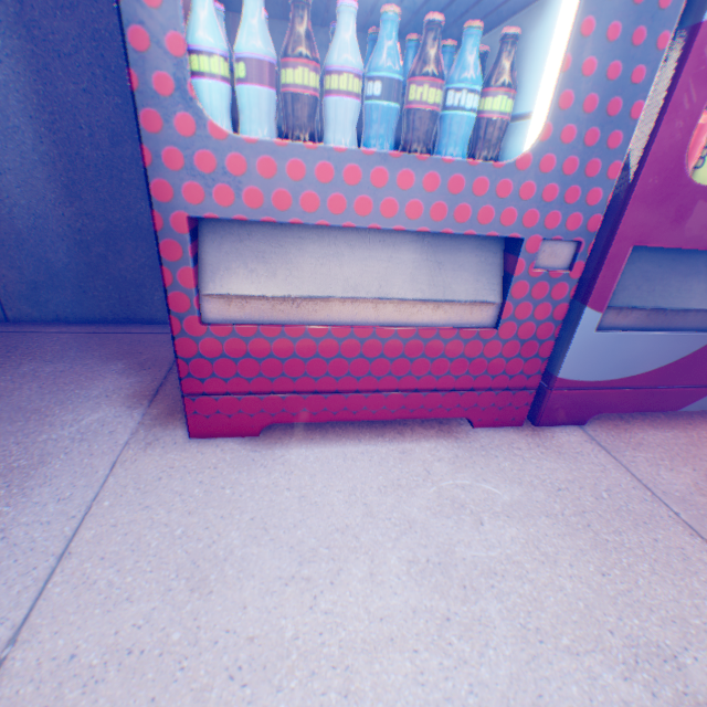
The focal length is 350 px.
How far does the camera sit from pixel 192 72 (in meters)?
0.79

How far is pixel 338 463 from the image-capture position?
1.02 metres

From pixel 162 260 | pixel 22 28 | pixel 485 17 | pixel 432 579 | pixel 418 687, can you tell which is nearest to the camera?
pixel 418 687

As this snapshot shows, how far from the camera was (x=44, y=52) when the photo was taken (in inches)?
48.1

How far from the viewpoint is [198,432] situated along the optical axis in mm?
1046

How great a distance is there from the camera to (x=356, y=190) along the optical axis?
804mm

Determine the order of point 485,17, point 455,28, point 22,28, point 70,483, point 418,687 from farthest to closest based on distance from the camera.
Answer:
point 22,28 → point 455,28 → point 485,17 → point 70,483 → point 418,687

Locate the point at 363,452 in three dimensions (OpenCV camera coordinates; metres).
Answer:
(0.03, 0.30, 1.06)

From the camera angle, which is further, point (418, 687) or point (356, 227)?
point (356, 227)

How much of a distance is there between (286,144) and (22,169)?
1.32 m

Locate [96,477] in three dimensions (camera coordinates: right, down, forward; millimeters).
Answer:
(-656, 317, 902)

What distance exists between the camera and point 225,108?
843mm

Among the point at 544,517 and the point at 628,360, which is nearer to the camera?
the point at 544,517

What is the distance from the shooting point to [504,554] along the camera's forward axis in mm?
811

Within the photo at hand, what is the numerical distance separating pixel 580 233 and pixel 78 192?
5.93ft

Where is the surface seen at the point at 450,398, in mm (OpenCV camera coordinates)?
(310, 143, 1134)

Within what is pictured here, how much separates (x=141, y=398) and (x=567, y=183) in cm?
141

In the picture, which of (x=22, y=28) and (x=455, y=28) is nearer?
(x=455, y=28)

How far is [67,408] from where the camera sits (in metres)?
1.13

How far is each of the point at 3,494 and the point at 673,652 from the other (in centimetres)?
146

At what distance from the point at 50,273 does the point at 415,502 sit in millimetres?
1777

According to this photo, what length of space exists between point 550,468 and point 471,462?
24cm

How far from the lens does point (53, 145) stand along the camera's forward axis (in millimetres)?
1344
